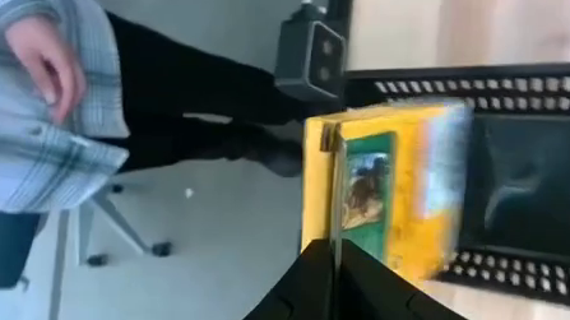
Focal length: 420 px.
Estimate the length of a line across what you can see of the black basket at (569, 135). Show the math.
Actual size ~ 11.3 cm
Edges: (508, 66), (508, 292)
Size in pixels = 292 - 66 = 226 px
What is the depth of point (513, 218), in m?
0.248
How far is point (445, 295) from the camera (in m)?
0.268
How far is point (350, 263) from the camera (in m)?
0.093
